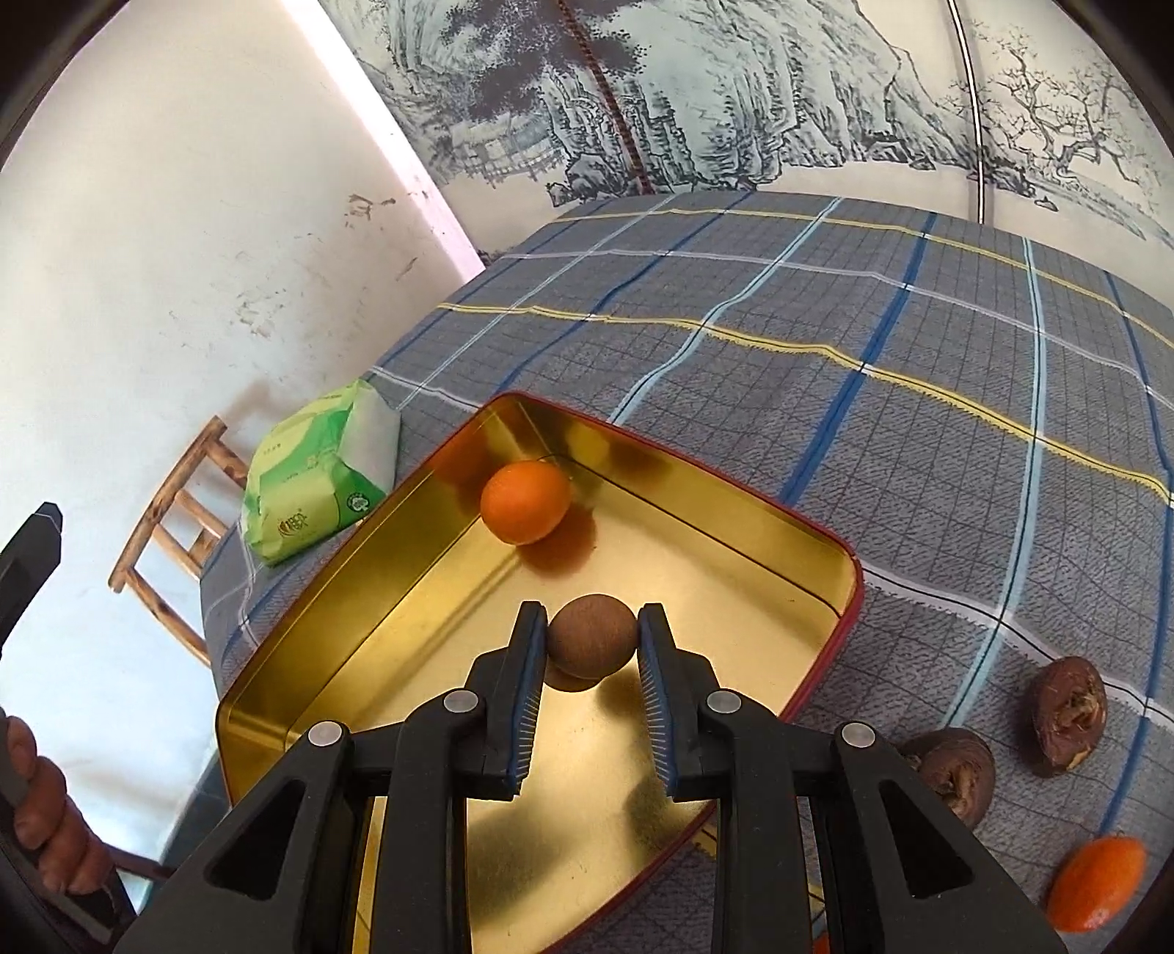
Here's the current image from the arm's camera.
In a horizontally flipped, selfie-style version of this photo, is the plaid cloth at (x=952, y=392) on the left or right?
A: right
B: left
B: left
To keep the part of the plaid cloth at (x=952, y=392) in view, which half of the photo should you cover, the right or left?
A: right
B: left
B: left
